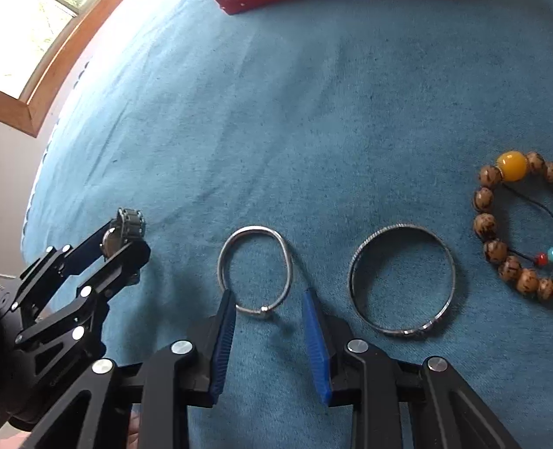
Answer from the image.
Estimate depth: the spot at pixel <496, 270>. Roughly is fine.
~87 mm.
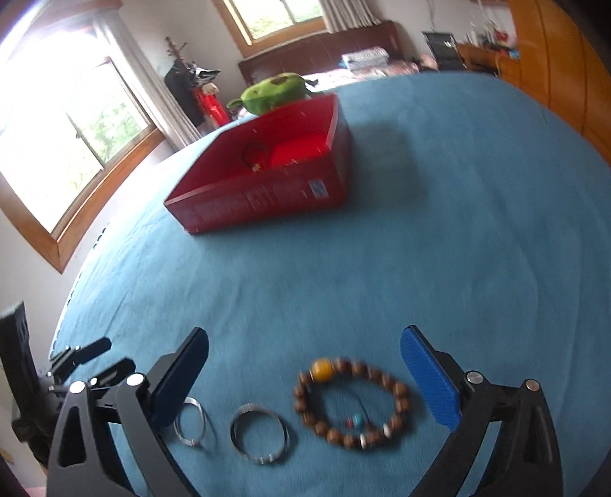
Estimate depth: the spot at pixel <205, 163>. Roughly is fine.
~387 mm.
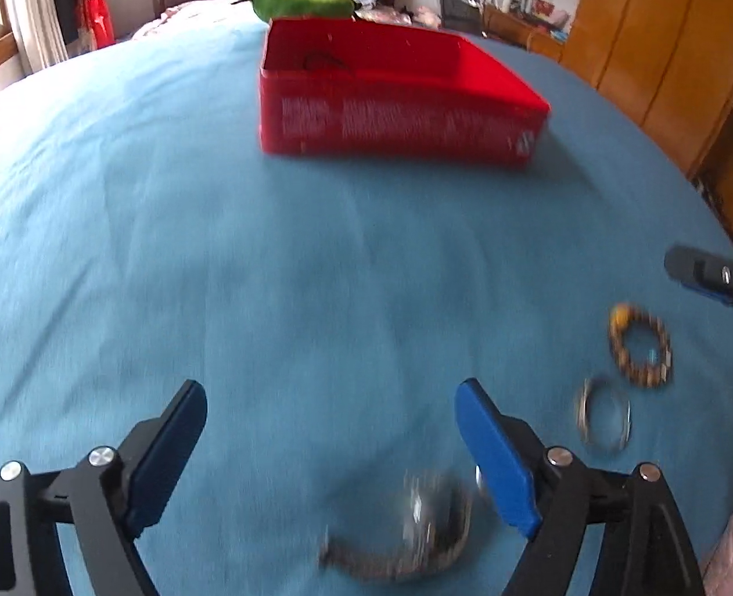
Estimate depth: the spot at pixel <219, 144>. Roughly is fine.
~257 mm.
